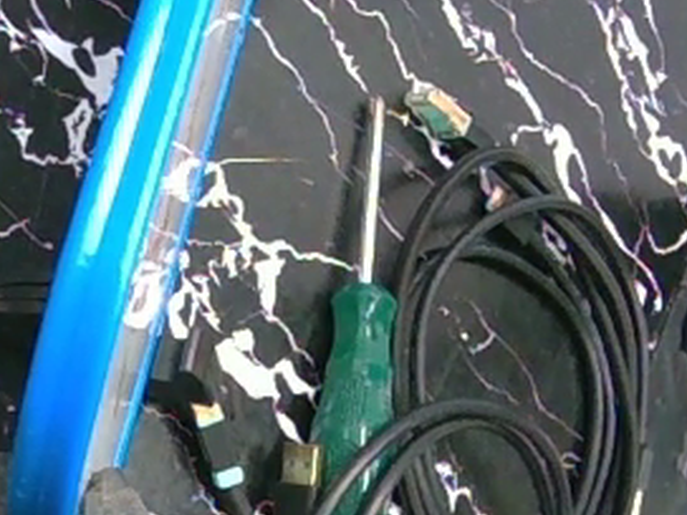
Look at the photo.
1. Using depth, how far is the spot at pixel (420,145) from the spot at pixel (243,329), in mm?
roughly 116 millimeters
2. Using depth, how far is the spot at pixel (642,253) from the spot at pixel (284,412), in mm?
roughly 235 millimeters
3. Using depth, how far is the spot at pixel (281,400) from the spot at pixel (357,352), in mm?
roughly 29 millimeters
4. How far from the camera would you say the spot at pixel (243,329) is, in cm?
35 centimeters.
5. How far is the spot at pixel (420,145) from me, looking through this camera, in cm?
The camera is 43 centimeters from the spot at pixel (420,145).
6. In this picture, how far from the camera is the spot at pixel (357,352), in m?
Somewhere near 0.36 meters.
